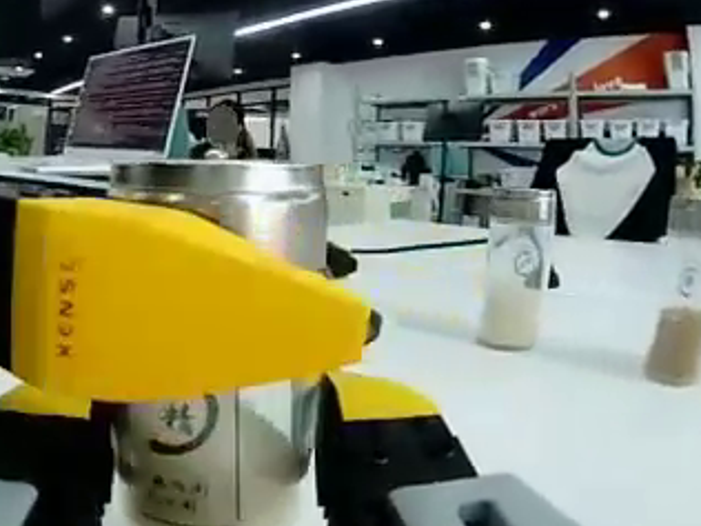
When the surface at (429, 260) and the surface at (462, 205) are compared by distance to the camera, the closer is the surface at (429, 260).
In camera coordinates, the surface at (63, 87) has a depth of 4.63 metres.
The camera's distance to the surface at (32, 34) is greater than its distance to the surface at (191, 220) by 3.99 metres.
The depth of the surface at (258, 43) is 5.19 metres.
